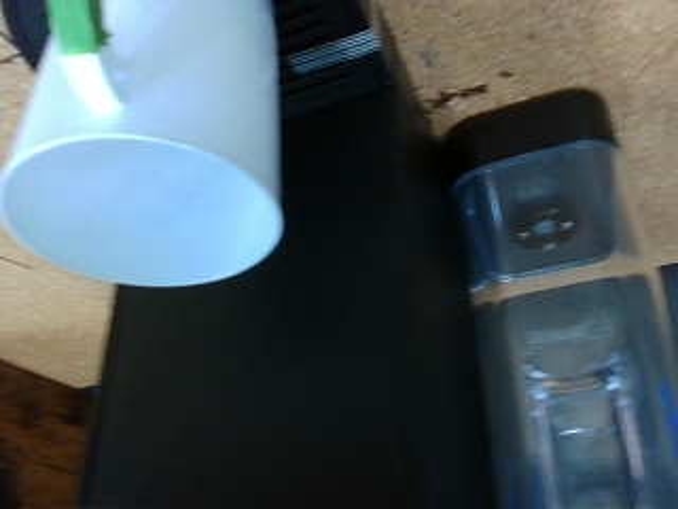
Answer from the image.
| farther object (the spot at pixel [270, 302] | the spot at pixel [473, 22]) | the spot at pixel [473, 22] |
| distance from the spot at pixel [388, 130] to the spot at pixel [452, 323] | 8 centimeters |
| depth at the spot at pixel [568, 41] | 27 centimeters |
| depth at the spot at pixel [75, 128] | 15 centimeters |
